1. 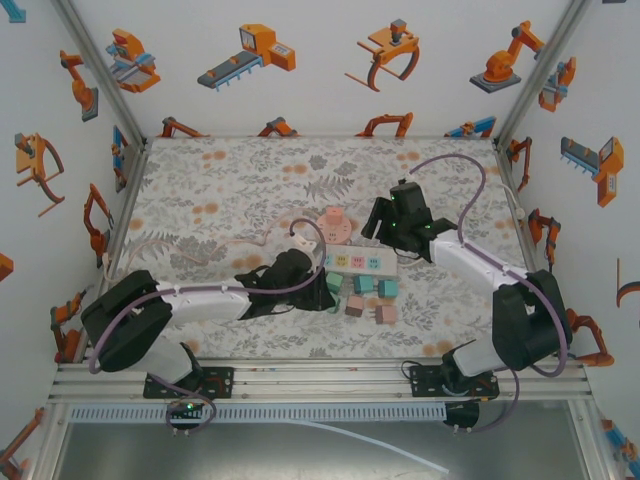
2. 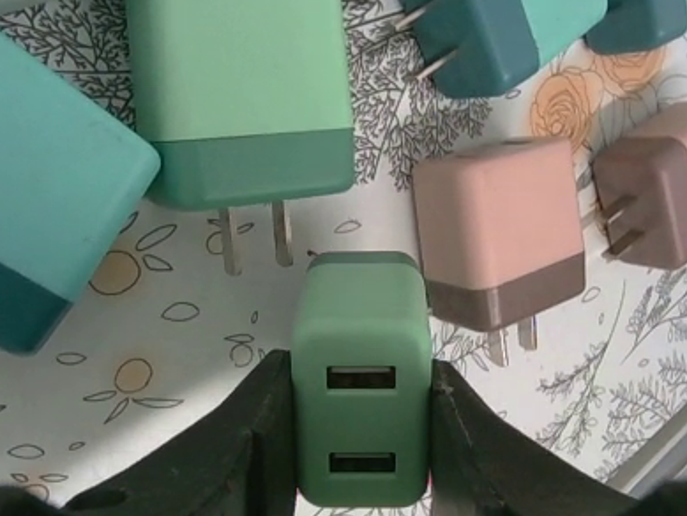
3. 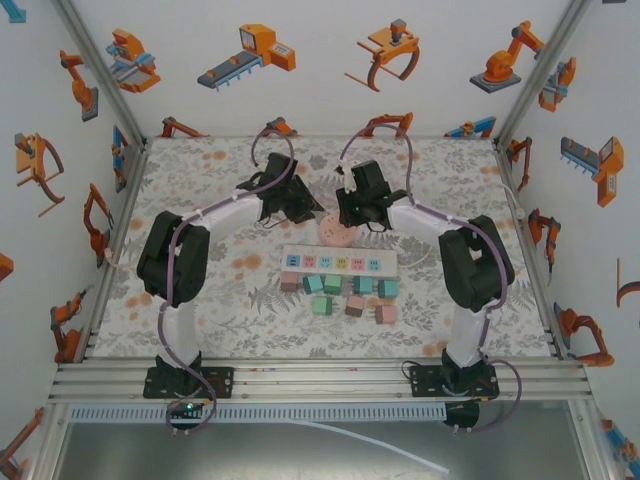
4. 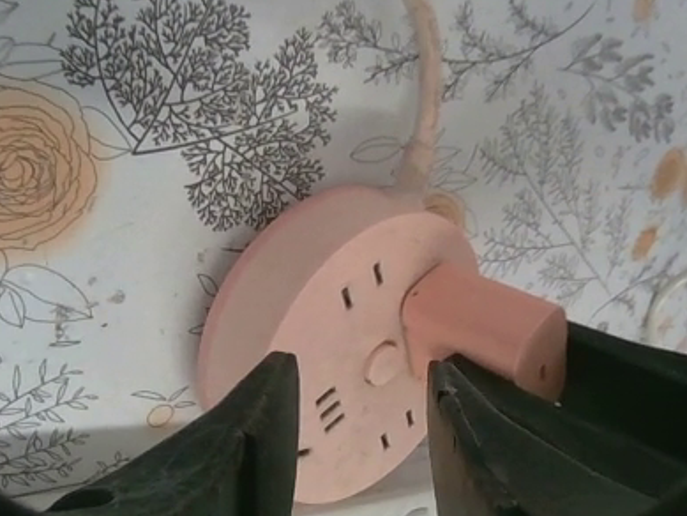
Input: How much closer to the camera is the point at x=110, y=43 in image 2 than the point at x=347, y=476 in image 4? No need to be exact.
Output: 3 inches.
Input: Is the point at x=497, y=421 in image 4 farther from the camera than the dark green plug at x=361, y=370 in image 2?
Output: No.
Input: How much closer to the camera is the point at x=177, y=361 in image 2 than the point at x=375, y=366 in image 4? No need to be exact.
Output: 2 inches.
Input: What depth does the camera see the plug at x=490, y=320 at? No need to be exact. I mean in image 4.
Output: ~8 inches.
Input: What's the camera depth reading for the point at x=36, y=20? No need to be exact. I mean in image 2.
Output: ~5 inches.
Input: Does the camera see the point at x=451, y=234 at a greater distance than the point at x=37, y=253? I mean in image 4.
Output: Yes.
